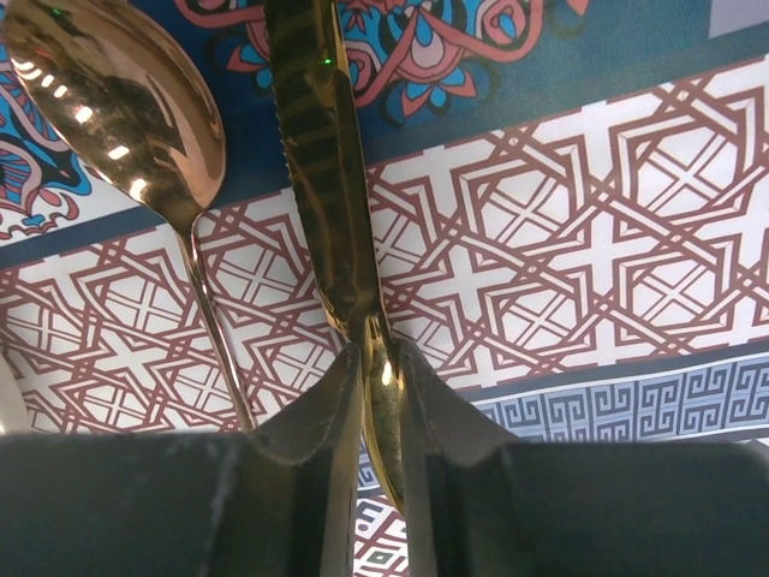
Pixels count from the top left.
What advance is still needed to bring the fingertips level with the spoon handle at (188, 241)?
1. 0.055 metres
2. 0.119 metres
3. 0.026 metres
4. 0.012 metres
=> 4. 0.012 metres
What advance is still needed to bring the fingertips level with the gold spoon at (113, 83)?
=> 0.006 metres.
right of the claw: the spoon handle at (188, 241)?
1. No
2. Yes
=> 1. No
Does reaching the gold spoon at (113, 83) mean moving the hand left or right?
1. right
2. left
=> 2. left
